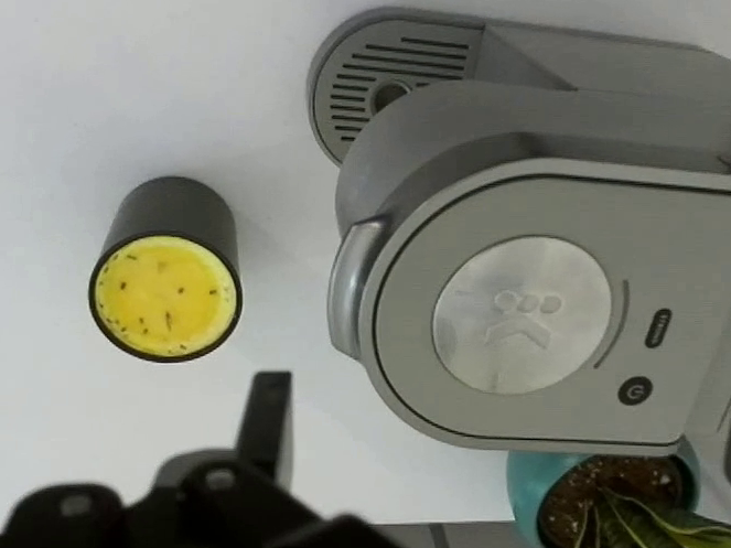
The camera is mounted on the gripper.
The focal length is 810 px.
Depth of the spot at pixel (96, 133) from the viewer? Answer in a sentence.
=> In this image, the depth of the spot at pixel (96, 133) is roughly 52.6 cm.
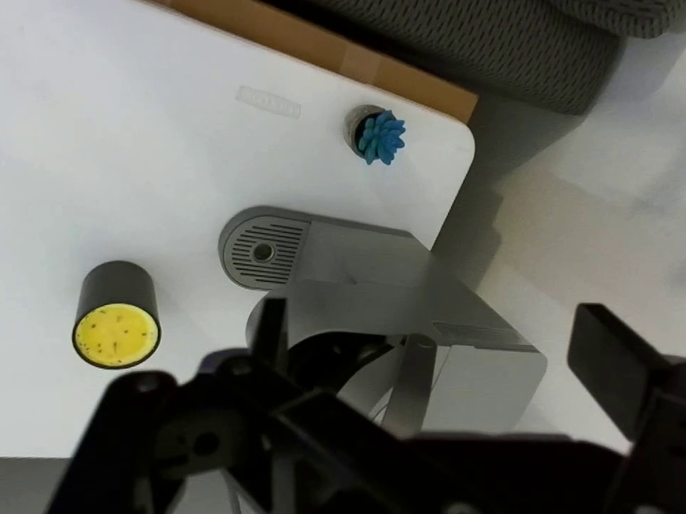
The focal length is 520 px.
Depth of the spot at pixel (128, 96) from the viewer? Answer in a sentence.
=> In this image, the depth of the spot at pixel (128, 96) is roughly 54.6 cm.
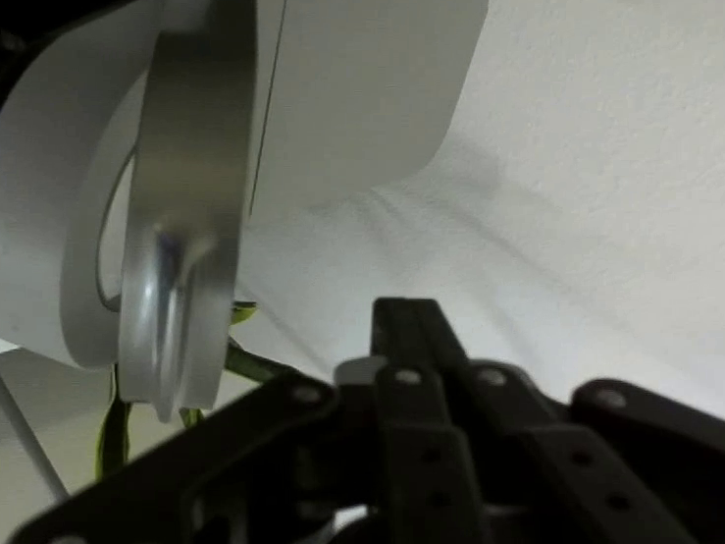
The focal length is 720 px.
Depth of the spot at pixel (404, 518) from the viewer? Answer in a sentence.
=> In this image, the depth of the spot at pixel (404, 518) is roughly 8.5 cm.
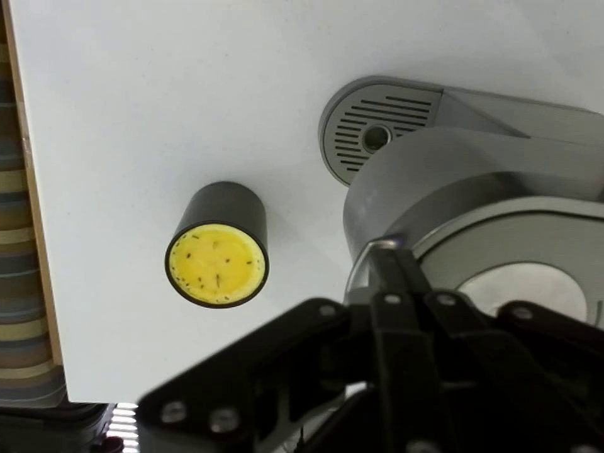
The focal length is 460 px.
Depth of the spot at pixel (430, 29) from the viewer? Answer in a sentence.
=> In this image, the depth of the spot at pixel (430, 29) is roughly 40.9 cm.
